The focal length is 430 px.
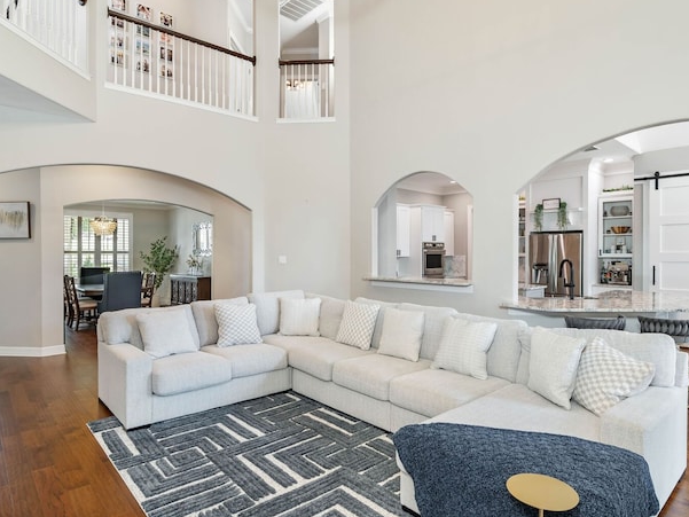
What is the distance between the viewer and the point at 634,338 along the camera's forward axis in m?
2.68

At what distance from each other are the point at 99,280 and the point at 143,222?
2603 mm

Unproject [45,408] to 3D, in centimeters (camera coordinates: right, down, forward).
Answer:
(-268, 135, 388)

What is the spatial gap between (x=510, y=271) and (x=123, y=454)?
12.9 ft

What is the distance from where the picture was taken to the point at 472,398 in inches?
111

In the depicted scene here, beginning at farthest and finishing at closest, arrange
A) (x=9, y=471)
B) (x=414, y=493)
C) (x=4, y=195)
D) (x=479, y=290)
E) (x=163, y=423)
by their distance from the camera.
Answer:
(x=4, y=195), (x=479, y=290), (x=163, y=423), (x=9, y=471), (x=414, y=493)

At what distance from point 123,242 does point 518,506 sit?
11.7m

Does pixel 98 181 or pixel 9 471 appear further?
pixel 98 181

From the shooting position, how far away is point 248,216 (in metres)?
7.34

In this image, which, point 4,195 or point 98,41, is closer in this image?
point 98,41

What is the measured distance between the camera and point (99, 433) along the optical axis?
331 centimetres

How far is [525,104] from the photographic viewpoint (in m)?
4.52

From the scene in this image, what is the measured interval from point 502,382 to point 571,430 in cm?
79

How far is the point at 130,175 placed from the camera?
6971mm

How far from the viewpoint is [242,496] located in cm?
244

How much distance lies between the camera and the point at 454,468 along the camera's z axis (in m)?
1.93

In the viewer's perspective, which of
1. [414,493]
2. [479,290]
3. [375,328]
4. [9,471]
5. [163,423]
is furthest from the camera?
[479,290]

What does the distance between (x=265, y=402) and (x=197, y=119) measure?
153 inches

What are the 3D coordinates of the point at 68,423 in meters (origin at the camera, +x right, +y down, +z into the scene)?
(-2.25, 1.35, 3.52)

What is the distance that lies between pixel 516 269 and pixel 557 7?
8.70 feet

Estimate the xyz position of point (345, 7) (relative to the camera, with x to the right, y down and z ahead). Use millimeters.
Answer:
(20, -3788, 6526)

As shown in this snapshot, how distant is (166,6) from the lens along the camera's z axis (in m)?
7.07

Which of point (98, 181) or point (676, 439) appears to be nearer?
point (676, 439)
